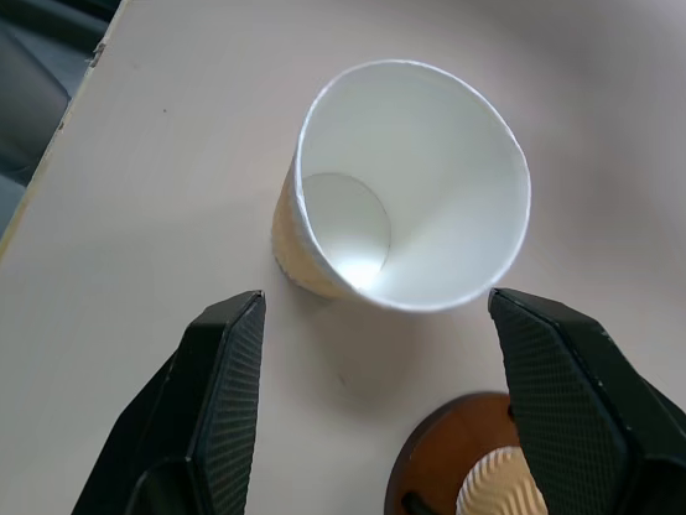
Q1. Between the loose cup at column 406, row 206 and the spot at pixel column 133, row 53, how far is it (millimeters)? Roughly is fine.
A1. The distance is about 131 mm.

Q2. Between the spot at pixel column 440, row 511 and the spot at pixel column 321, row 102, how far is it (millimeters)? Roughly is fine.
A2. The distance is about 171 mm.

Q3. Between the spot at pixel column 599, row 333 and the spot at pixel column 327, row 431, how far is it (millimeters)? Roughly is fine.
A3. The distance is about 149 mm.

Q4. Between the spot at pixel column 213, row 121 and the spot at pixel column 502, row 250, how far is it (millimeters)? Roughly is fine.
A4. The distance is about 130 mm.

